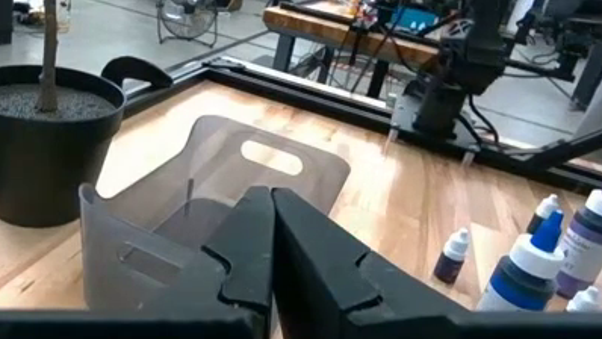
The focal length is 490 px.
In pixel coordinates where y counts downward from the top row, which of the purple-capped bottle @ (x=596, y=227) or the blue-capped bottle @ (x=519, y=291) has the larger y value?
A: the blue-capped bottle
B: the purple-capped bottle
A

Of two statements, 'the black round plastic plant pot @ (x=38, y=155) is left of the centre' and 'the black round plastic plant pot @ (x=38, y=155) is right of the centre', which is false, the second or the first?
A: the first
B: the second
B

